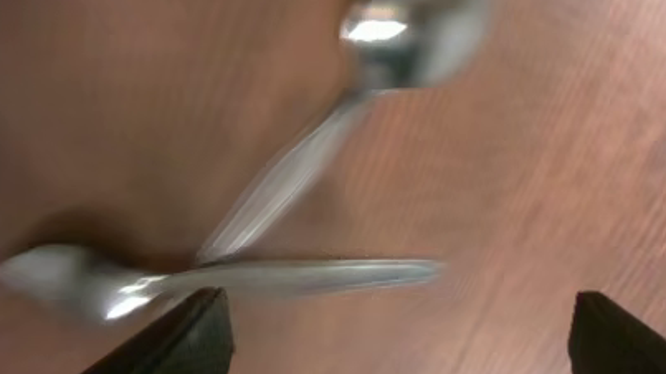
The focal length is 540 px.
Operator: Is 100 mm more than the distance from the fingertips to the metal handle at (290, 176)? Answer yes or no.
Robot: Yes
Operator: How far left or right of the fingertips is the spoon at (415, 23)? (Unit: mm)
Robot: Right: 5 mm
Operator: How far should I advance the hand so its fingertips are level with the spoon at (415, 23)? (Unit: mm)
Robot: 65 mm
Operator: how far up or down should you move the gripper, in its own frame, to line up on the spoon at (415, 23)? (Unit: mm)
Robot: Up: 36 mm
